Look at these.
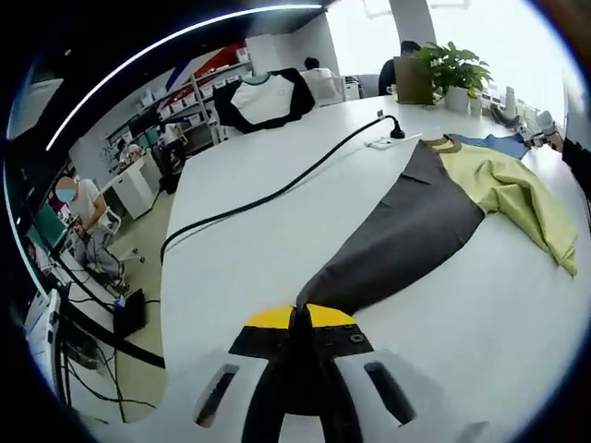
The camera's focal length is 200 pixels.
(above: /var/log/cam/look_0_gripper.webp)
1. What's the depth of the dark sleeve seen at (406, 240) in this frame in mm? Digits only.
168
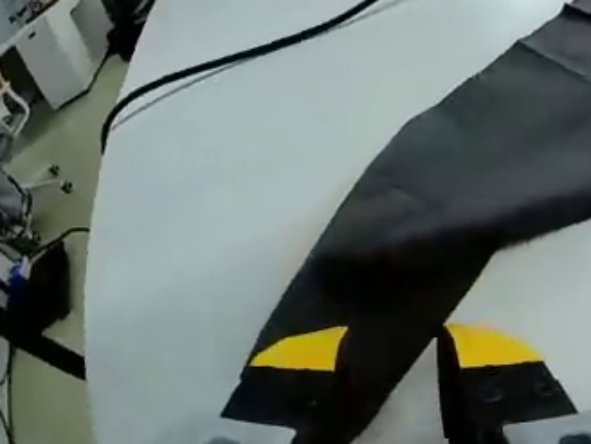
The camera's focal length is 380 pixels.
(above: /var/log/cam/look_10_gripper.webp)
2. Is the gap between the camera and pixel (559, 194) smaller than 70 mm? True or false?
false
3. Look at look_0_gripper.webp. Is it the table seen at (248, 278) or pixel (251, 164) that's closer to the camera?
table seen at (248, 278)
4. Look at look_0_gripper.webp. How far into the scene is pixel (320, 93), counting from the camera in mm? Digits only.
2182
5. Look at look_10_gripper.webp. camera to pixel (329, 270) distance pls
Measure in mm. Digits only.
154
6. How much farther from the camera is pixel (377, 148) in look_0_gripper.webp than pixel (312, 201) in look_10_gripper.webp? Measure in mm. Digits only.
180
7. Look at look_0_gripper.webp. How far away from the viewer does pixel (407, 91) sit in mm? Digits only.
674
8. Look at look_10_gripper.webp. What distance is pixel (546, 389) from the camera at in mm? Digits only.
67
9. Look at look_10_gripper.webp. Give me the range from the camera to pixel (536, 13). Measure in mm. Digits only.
216
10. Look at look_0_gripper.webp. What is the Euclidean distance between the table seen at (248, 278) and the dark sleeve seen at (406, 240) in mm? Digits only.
165
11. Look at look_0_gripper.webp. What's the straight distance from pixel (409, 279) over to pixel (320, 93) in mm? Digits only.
2669
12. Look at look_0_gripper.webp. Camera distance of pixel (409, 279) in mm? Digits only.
147
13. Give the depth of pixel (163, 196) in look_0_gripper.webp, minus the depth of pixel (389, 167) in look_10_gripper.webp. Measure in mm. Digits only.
2433
